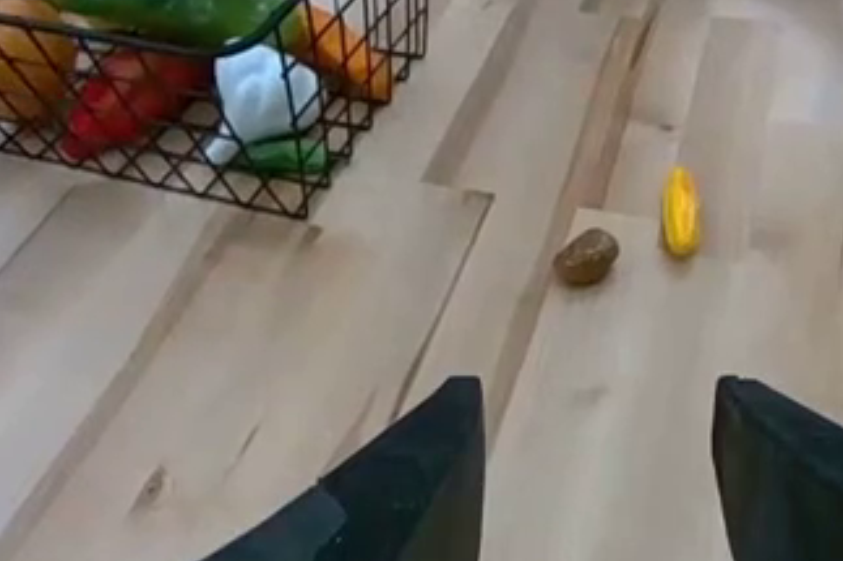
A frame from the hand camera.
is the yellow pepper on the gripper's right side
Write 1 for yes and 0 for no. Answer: 1
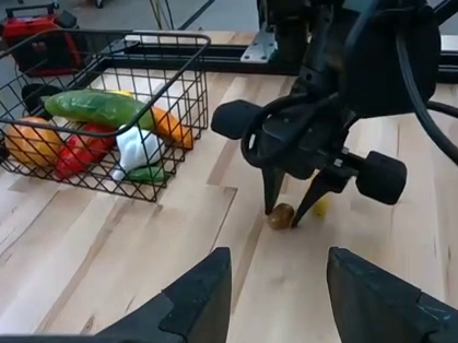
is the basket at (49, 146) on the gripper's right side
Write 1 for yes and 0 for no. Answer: 0
